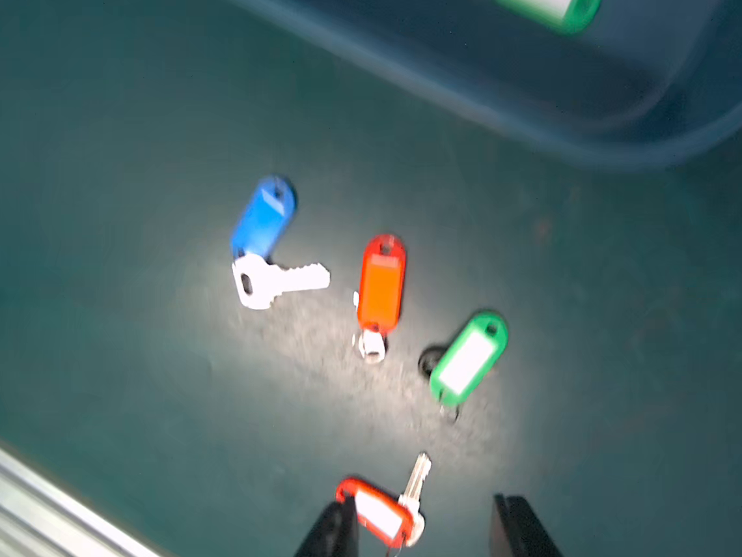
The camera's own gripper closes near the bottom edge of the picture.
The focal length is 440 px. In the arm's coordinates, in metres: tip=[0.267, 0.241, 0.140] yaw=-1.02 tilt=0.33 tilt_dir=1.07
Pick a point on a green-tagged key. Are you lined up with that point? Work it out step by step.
Green-tagged key: at (474, 353)
Where the gripper would land: (468, 350)
Gap right in the image ≈ 0.003 m
Gap up in the image ≈ -0.002 m
Image right, in the arm's axes = (cos(yaw), sin(yaw)) = (cos(-1.02), sin(-1.02)) = (0.523, -0.852)
Image up, in the arm's axes = (-sin(yaw), cos(yaw)) = (0.852, 0.523)
Move = gap right × image right + gap up × image up = 0.003 × (0.523, -0.852) + (-0.002) × (0.852, 0.523) = (0.000, -0.004) m
Target = tip + move = (0.267, 0.241) + (0.000, -0.004) = (0.267, 0.237) m
Length of the move = √(0.000² + (-0.004)²) = 0.004 m
Lined up (within 0.02 m)? 0.004 < 0.02, so yes
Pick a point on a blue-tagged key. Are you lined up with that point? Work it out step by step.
Blue-tagged key: at (269, 212)
Where the gripper would land: (468, 350)
Gap right in the image ≈ -0.105 m
Gap up in the image ≈ 0.062 m
Image right, in the arm's axes = (cos(yaw), sin(yaw)) = (cos(-1.02), sin(-1.02)) = (0.523, -0.852)
Image up, in the arm's axes = (-sin(yaw), cos(yaw)) = (0.852, 0.523)
Move = gap right × image right + gap up × image up = -0.105 × (0.523, -0.852) + 0.062 × (0.852, 0.523) = (-0.002, 0.122) m
Target = tip + move = (0.267, 0.241) + (-0.002, 0.122) = (0.265, 0.363) m
Length of the move = √((-0.002)² + 0.122²) = 0.122 m
Lined up (within 0.02 m)? 0.122 ≥ 0.02, so no
